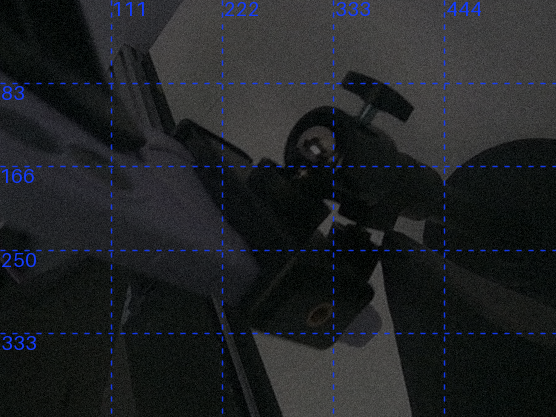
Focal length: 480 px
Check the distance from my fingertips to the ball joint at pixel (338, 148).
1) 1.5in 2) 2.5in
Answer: 1
